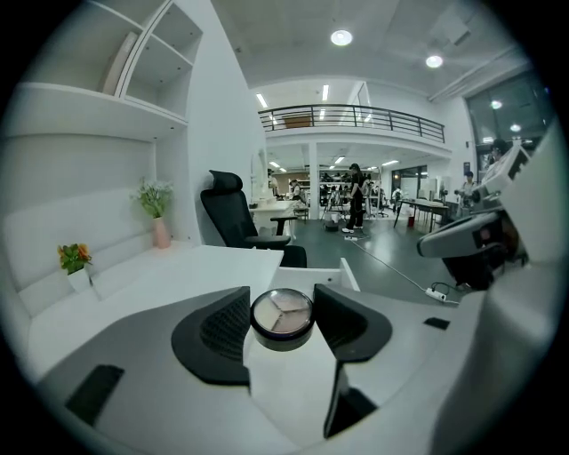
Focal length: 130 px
Need to know if the surface at 210,259 is further from the camera than the compact.

yes

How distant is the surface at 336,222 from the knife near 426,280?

not in frame

Find out if the surface at 343,241 is farther than 1 meter from the camera

yes

